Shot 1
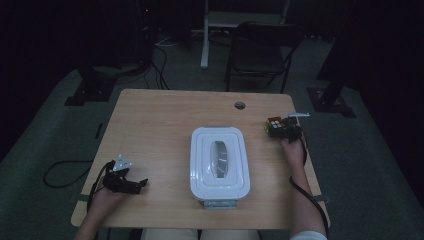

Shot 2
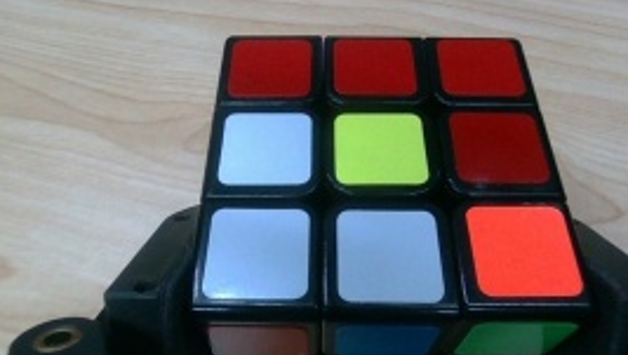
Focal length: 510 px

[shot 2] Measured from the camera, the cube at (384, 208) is 6.9 cm away.
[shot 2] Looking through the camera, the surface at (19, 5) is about 21.1 cm away.
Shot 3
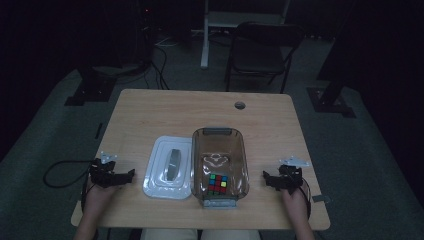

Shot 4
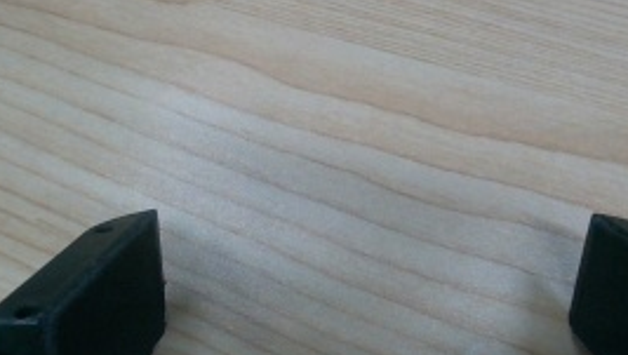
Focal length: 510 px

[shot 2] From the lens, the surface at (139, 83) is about 18.2 cm away.
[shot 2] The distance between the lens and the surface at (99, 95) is 18.0 cm.
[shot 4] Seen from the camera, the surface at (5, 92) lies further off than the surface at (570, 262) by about 2.6 cm.
